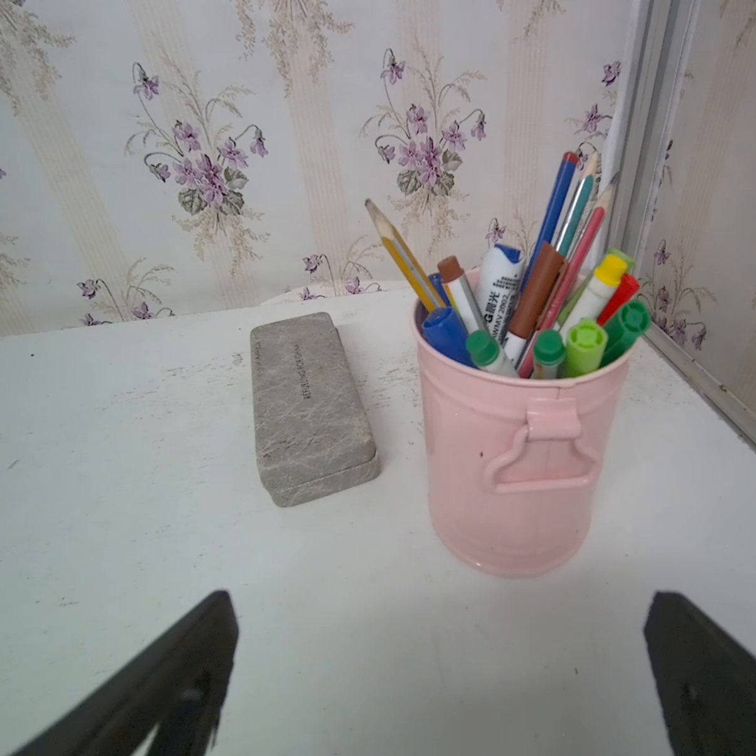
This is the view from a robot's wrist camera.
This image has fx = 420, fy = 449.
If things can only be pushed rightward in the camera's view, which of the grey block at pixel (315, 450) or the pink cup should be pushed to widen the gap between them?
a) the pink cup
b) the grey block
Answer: a) the pink cup
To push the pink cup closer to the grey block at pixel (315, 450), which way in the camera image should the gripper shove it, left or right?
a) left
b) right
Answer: a) left
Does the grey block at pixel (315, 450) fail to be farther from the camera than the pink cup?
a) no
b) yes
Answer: a) no
